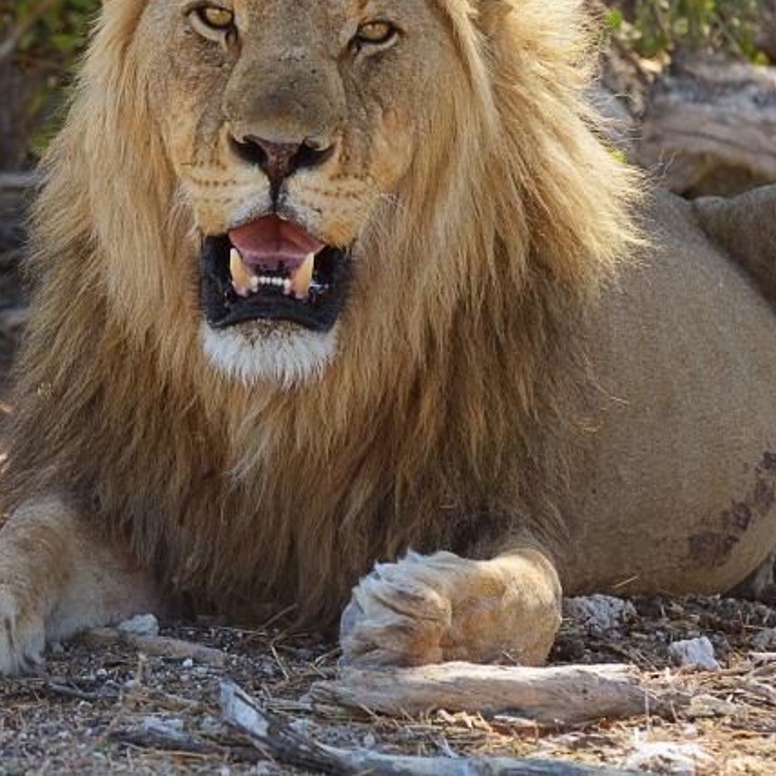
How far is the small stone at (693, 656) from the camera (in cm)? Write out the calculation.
Opposite edges: (667, 653), (714, 653)
Actual span ≈ 8.4 cm
Span in pixels = 714 - 667 = 47 px
Focal length ≈ 3630 px
Distance = focal length · actual span / span in pixels = 3630 · 8.4 / 47 = 648.8 cm
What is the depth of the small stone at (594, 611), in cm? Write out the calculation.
Opposite edges: (564, 600), (634, 614)
Actual span ≈ 13.4 cm
Span in pixels = √((634 - 564)² + (614 - 600)²) = 71 px
Distance = focal length · actual span / span in pixels = 3630 · 13.4 / 71 = 685.1 cm
